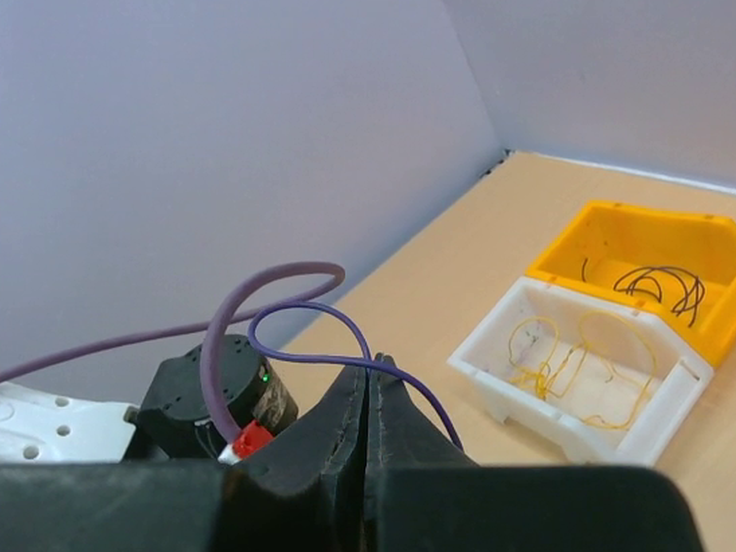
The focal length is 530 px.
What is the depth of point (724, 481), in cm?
38.3
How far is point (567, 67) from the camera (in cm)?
66.1
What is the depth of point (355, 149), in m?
0.783
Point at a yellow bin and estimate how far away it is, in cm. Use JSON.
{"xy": [688, 269], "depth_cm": 51.2}
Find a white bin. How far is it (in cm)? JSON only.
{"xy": [631, 351], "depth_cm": 45.6}
